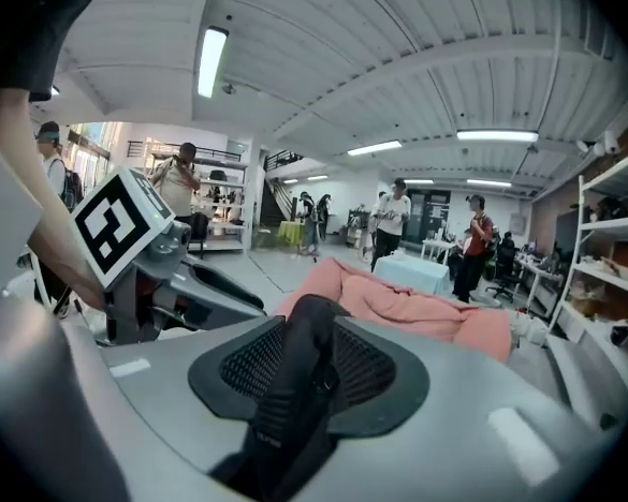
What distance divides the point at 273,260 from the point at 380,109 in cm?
346.2

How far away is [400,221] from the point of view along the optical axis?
2216 millimetres

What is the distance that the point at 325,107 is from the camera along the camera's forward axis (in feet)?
6.46

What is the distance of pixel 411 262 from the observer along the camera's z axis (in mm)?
1584

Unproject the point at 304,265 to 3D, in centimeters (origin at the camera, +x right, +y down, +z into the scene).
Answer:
(-19.2, 29.2, 322.6)

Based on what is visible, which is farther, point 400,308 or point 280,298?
point 280,298

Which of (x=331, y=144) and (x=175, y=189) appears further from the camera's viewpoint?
(x=331, y=144)

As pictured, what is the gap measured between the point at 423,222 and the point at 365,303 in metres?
6.32

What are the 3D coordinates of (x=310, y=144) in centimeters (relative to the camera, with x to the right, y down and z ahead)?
(-7.5, -293.5, 390.6)

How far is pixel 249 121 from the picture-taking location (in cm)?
279.0

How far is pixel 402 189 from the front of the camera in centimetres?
208.4

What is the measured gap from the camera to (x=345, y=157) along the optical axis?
4.49m

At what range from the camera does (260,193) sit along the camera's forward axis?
5.34 m

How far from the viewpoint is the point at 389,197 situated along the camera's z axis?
2.26 metres

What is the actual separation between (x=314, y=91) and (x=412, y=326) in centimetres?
301.7

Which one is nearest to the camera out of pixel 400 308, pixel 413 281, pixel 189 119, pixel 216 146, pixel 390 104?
pixel 400 308

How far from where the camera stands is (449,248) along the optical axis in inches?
111.86

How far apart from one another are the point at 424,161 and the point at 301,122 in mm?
3590

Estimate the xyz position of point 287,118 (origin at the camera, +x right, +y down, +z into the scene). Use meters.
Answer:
(-0.539, -2.707, 2.671)

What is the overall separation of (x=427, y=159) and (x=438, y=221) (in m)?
2.42

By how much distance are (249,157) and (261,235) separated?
1.90m

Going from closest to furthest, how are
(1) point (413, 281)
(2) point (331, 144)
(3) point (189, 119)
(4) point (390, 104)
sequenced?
(1) point (413, 281) < (4) point (390, 104) < (3) point (189, 119) < (2) point (331, 144)

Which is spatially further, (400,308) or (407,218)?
(407,218)
